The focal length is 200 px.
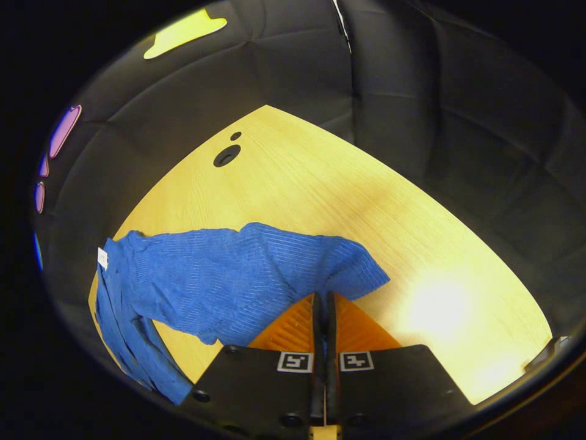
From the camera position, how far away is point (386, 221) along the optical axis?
0.610 feet

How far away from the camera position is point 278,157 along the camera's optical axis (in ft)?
0.971

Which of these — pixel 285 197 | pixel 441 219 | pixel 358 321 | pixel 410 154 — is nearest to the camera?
pixel 358 321

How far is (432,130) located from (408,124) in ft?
0.297

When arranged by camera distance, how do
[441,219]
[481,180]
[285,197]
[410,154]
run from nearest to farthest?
[441,219]
[285,197]
[481,180]
[410,154]

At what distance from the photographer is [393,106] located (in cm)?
49.8

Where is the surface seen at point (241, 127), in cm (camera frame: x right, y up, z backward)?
(-13.2, 25.2, -41.4)

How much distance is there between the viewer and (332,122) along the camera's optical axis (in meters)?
0.667

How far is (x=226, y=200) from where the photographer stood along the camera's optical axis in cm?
28.6

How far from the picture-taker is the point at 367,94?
0.524 m

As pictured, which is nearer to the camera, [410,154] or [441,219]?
[441,219]

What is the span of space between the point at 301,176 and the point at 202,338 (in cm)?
26.0

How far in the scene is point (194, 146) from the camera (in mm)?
446

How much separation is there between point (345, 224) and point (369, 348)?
14.9 cm

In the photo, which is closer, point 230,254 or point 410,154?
point 230,254

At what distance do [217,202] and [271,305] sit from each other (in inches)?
7.96

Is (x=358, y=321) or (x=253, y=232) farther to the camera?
(x=253, y=232)

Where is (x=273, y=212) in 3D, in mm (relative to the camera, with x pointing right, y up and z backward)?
(-25, 10, -242)

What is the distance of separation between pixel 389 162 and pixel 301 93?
501 millimetres

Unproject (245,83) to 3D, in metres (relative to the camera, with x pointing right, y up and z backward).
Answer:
(-0.133, 0.377, -0.357)

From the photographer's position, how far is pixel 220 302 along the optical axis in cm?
17.9

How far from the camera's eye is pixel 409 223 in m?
0.175

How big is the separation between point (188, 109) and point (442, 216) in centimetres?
52.9
